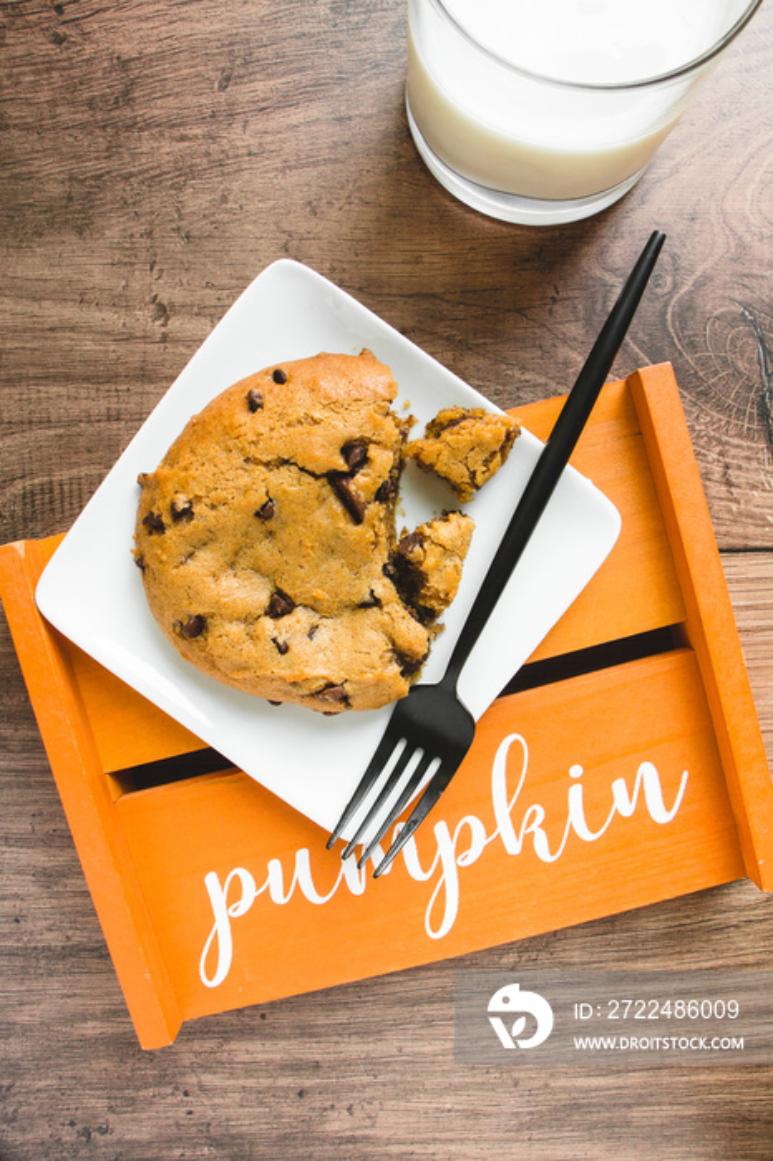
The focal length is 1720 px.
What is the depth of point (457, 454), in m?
0.512
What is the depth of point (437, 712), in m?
0.520
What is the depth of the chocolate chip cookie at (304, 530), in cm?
50.2
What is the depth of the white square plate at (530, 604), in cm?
52.2
